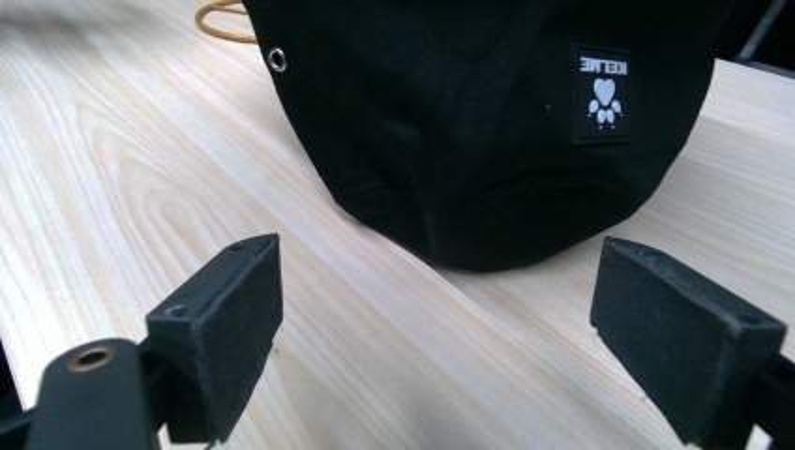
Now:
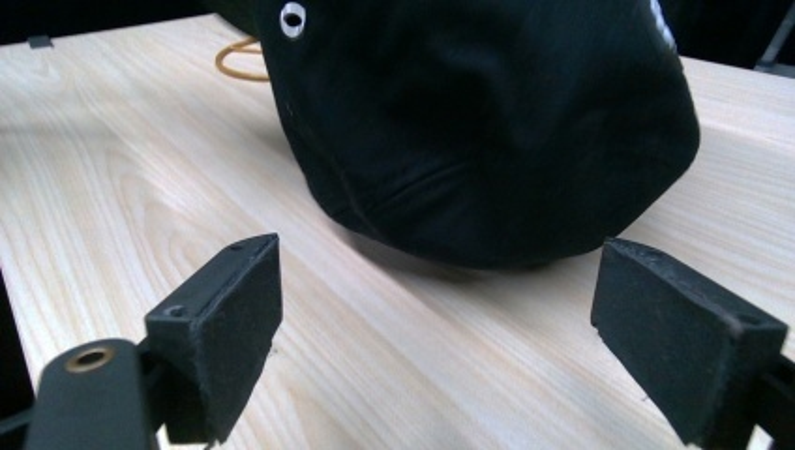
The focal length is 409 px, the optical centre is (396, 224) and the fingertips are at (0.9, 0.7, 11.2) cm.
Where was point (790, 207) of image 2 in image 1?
[781, 201]
